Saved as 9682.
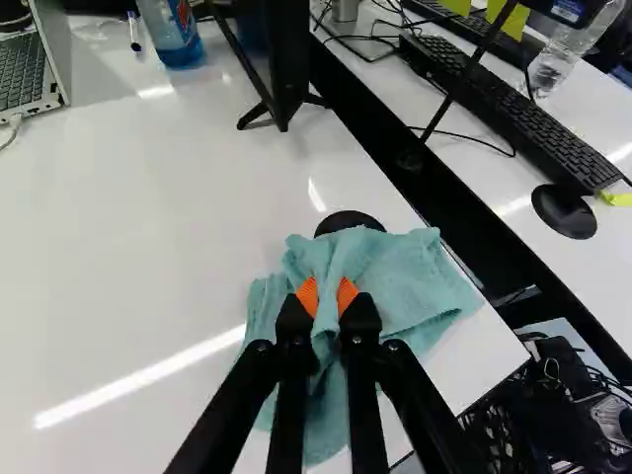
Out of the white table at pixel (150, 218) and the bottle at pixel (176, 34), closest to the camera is the white table.
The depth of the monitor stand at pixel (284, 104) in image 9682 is 10.6 in.
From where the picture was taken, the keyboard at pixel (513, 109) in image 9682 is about 14.3 in away.
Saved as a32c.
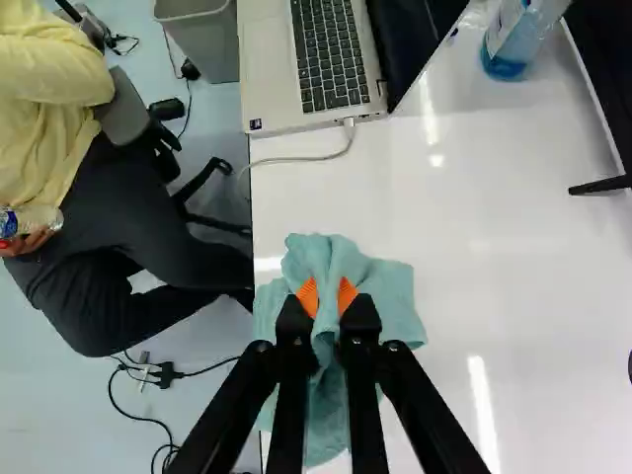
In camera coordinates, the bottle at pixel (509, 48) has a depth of 12.5 in.
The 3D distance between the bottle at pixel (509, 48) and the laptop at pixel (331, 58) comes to 10.0 in.
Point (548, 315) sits 11.4 in from the camera.
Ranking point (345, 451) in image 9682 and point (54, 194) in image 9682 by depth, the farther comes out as point (54, 194) in image 9682.
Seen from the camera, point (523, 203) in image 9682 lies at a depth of 12.4 in.
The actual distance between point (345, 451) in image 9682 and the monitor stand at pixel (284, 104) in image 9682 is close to 13.4 in.
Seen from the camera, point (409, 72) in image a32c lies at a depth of 12.1 in.
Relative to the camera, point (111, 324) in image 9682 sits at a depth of 8.4 in.
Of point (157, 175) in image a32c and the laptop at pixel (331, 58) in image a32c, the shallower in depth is the laptop at pixel (331, 58) in image a32c.
